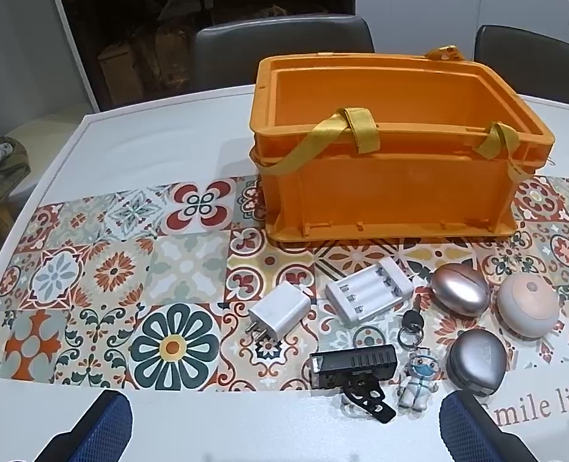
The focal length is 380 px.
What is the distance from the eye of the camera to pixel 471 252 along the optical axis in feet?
1.28

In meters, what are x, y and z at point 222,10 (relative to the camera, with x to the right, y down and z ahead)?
(-0.221, -0.809, 1.195)

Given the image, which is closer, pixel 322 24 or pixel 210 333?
pixel 210 333

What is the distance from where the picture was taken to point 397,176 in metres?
0.34

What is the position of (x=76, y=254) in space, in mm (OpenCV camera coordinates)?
(-270, 22, 440)

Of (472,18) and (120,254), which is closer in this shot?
(120,254)

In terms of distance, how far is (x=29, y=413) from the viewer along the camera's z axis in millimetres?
291

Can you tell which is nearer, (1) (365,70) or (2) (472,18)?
(1) (365,70)

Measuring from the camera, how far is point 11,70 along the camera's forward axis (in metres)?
1.25

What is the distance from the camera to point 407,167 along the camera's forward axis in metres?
0.33

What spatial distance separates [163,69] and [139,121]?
0.66m

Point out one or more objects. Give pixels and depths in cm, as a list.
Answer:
- white battery holder (369, 292): 35.7 cm
- empty orange crate (388, 176): 34.5 cm
- figurine keychain (418, 378): 28.0 cm
- black bike light (354, 363): 28.5 cm
- grey teardrop case (474, 361): 27.7 cm
- white charger plug (279, 311): 33.1 cm

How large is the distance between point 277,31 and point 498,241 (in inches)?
23.05

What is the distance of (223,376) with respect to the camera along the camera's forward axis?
1.031 feet

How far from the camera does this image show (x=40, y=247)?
45.6cm

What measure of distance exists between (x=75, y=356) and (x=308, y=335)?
0.800 feet

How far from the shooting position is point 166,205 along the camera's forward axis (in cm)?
48.3

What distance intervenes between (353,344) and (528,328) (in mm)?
173
